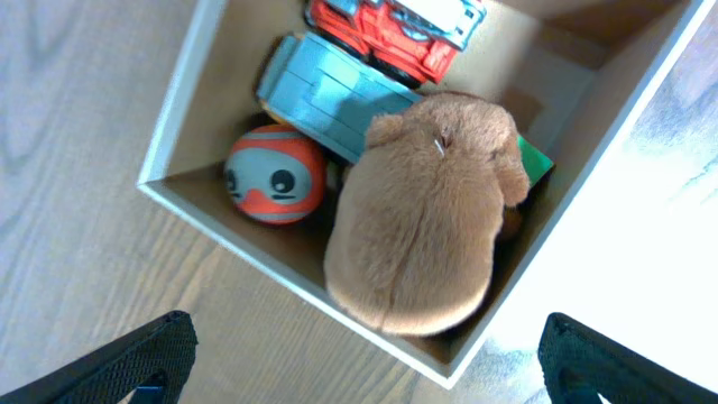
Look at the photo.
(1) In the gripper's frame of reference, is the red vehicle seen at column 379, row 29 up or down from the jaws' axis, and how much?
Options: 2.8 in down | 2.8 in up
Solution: 2.8 in up
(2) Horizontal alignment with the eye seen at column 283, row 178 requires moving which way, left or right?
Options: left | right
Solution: left
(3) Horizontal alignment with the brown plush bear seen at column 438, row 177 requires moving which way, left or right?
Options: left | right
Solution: right
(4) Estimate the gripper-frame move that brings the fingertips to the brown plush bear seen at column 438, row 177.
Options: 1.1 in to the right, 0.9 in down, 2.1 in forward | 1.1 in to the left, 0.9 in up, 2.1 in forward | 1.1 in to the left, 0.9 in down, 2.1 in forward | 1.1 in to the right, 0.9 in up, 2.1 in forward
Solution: 1.1 in to the right, 0.9 in up, 2.1 in forward
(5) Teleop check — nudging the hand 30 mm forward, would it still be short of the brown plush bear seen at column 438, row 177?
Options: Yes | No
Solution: Yes
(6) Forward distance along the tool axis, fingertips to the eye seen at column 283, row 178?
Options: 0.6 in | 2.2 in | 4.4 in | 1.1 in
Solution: 4.4 in
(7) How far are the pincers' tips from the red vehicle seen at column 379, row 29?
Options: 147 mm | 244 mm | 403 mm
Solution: 147 mm
